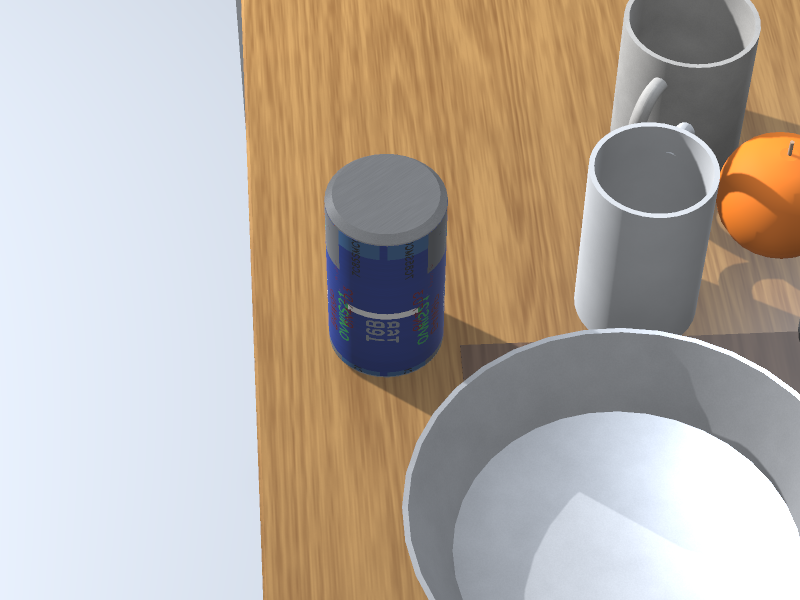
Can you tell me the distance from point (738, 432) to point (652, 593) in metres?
0.112

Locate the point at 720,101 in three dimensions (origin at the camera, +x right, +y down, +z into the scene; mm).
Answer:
(190, -118, 1204)

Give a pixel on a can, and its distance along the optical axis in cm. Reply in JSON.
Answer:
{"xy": [386, 263], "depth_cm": 107.4}

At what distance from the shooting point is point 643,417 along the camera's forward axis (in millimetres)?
1132

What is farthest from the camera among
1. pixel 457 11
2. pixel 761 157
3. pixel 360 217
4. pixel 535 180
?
pixel 457 11

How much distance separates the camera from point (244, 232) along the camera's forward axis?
2.428 metres

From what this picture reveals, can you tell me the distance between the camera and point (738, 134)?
1250 millimetres

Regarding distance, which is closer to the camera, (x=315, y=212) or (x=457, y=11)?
(x=315, y=212)

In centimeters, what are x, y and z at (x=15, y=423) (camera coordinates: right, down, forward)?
(-42.6, 13.7, 224.7)

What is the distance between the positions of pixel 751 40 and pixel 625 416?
24.0 cm

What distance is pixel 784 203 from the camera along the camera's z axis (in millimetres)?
1163

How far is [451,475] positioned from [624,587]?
109 mm

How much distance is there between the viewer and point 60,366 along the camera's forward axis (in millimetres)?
2298

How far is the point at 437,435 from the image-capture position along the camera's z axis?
1.080 meters

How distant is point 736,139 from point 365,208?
0.955ft

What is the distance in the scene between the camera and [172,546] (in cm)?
214.5

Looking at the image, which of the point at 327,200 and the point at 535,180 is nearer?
the point at 327,200

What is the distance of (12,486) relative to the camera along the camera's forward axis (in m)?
2.193
